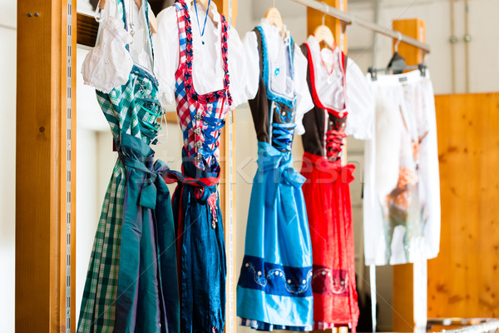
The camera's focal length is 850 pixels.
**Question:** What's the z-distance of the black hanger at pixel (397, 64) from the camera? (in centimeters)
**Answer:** around 397.4 cm

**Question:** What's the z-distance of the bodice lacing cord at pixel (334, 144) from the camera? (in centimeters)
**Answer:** around 339.8 cm

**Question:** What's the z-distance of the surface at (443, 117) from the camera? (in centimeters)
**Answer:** around 423.4 cm

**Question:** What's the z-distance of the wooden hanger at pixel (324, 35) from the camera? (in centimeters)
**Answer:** around 346.7 cm

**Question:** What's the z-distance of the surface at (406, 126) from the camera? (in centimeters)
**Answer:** around 386.3 cm

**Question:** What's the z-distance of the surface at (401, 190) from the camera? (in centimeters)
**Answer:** around 387.6 cm

